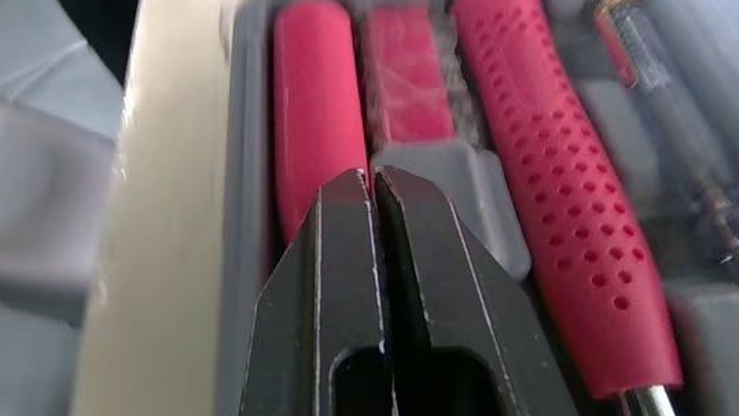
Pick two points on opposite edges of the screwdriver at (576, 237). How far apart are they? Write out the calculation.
True size ≈ 2.0 cm
Endpoints: (532, 253), (633, 217)
Size in the image = √((633 − 532)² + (253 − 217)²) = 107 px
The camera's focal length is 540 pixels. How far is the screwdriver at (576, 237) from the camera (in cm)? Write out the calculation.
Distance from the camera = focal length × true size / size in the image = 540 × 2.0 / 107 = 10.1 cm
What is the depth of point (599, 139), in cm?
12.2
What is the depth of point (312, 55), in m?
0.13
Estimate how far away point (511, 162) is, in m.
0.12
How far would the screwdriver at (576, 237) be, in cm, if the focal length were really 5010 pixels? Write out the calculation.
Distance from the camera = focal length × true size / size in the image = 5010 × 2.0 / 107 = 93.6 cm
